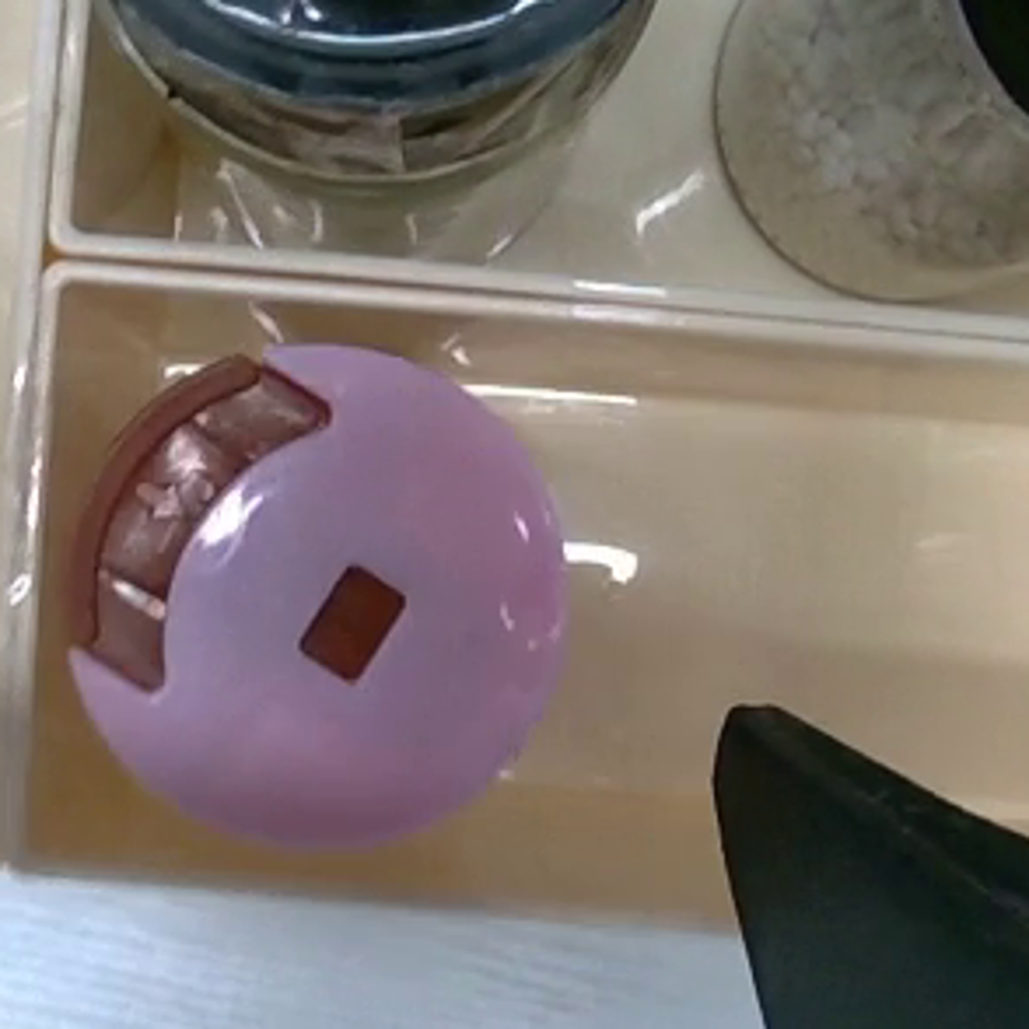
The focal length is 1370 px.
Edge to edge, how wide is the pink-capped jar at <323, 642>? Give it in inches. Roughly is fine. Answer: Roughly 2 in.
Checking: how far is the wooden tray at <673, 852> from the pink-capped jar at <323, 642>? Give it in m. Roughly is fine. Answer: Around 0.10 m.
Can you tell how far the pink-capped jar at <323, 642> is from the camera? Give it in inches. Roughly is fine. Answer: Looks like 5 in.
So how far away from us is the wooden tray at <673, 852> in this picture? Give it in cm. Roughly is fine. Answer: The camera is 21 cm from the wooden tray at <673, 852>.
